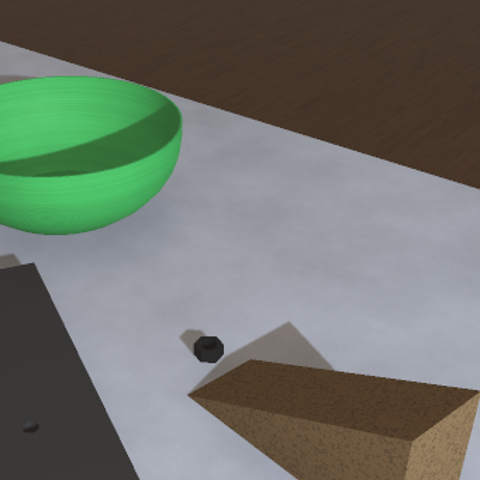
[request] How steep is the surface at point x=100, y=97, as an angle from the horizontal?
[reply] ~82°
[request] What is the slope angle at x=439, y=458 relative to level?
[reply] ~90°
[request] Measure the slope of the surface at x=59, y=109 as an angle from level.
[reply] ~72°
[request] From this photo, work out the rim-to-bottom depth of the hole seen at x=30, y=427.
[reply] ~0.4 cm
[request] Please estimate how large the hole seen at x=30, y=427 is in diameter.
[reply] ~0.7 cm
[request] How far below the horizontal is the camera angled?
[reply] ~31°
